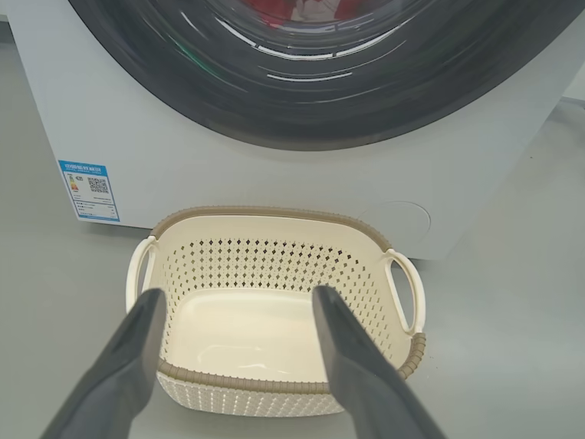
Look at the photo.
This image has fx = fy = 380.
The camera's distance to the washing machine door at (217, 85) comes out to 0.337 m.
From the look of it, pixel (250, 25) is 0.354 m from the camera.
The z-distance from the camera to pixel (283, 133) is 0.366 m.
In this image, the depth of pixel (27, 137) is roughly 0.664 m.
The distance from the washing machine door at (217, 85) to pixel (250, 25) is 0.069 m.
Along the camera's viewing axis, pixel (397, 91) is 0.351 m out.
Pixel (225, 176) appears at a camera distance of 0.457 m.
